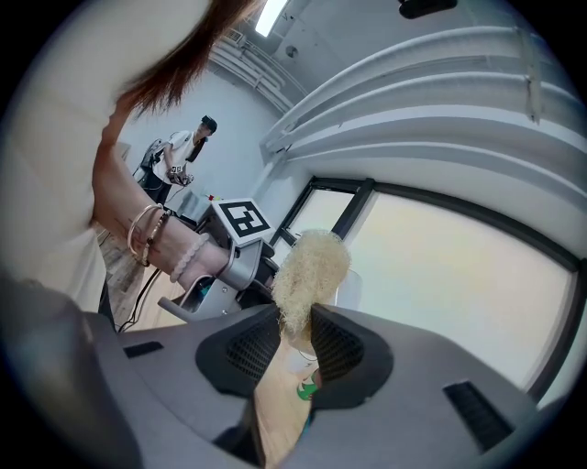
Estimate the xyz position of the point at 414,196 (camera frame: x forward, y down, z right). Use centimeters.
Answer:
(80.5, -28.1, 86.7)

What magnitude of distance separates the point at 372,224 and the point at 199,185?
2.463m

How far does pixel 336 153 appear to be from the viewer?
121.5 cm

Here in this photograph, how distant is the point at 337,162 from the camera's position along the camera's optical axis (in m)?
1.201

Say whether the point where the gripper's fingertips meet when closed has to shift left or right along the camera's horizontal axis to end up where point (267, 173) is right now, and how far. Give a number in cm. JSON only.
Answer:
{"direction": "left", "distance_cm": 44.1}

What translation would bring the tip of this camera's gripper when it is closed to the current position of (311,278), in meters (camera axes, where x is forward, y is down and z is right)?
(0.001, -0.019, 0.020)

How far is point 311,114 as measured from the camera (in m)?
1.352

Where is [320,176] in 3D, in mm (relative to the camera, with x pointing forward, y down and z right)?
(1776, -796, 351)

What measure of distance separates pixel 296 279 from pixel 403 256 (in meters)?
0.952

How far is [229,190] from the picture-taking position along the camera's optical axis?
216.9cm

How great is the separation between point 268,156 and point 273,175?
0.433m

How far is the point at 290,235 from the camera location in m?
1.691

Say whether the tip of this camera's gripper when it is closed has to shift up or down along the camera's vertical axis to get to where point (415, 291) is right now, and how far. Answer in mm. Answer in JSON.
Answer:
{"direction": "down", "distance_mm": 269}

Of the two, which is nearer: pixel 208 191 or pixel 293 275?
pixel 293 275

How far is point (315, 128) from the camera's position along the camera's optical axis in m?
1.166

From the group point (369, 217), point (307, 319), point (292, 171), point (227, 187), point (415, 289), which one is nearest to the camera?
point (307, 319)

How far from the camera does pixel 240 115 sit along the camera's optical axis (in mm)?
1847

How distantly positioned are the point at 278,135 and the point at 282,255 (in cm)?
172.2

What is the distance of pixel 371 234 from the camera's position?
1.000 m

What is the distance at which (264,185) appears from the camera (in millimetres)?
2192

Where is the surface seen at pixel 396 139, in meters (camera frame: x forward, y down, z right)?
(0.721, -0.664, 0.708)

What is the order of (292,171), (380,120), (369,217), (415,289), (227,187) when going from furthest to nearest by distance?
(227,187) > (292,171) > (369,217) > (380,120) > (415,289)

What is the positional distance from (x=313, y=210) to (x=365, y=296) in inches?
43.69

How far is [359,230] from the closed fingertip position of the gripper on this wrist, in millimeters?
1133

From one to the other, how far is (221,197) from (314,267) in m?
2.474

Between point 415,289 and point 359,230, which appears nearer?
point 415,289

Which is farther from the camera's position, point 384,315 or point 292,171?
point 292,171
